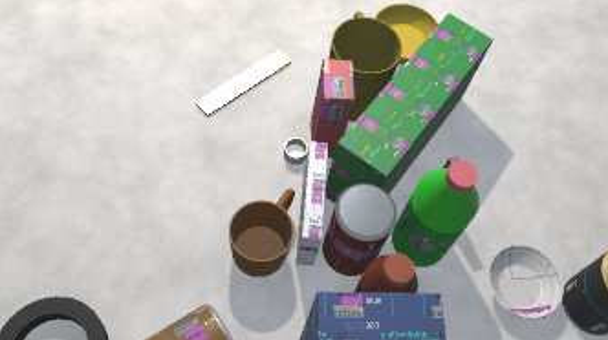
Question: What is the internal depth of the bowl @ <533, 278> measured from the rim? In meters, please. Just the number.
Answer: 0.02

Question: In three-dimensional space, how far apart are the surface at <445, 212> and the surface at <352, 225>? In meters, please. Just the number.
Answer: 0.10

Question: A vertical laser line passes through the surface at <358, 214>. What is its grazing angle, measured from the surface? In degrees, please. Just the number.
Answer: 90

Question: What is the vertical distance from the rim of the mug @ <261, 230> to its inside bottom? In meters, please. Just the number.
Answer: 0.06

